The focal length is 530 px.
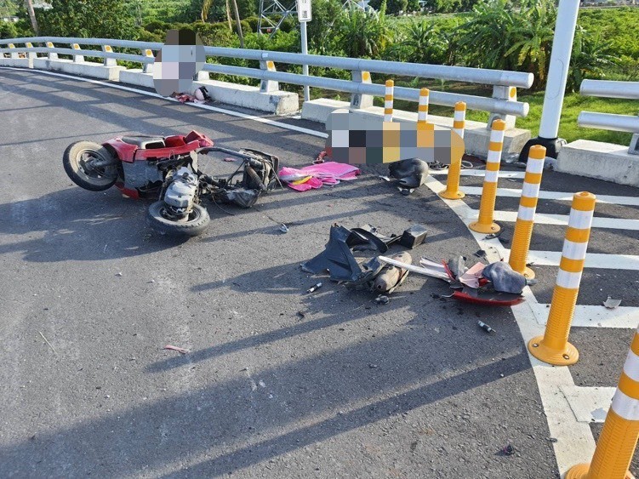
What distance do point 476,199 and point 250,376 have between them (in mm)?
4353

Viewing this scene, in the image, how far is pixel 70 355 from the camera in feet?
13.4

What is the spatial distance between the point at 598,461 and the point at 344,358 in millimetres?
1776

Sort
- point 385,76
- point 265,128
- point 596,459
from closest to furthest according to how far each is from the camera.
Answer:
point 596,459 → point 265,128 → point 385,76

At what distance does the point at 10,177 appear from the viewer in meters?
8.09

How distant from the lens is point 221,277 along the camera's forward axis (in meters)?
5.17

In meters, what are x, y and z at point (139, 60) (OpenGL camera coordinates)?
(-5.54, 5.49, -16.27)

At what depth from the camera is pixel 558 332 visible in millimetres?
3893

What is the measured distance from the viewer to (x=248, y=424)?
339 centimetres

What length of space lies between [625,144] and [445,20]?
79.4ft

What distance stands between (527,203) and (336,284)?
1.89 m

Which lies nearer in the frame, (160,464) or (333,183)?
(160,464)

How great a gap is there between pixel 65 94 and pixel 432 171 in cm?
1166

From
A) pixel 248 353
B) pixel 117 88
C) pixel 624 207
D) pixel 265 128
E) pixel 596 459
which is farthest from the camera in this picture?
pixel 117 88

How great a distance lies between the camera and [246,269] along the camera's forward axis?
209 inches

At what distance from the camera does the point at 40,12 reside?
37.8m

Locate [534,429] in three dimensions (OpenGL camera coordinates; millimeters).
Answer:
(1351, -1191, -3324)

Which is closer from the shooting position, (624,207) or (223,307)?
(223,307)

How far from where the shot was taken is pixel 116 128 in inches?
420

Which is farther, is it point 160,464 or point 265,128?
point 265,128

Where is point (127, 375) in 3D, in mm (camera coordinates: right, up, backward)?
(-1392, -986, -3834)

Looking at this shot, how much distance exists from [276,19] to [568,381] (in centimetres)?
5356

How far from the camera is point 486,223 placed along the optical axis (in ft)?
19.9
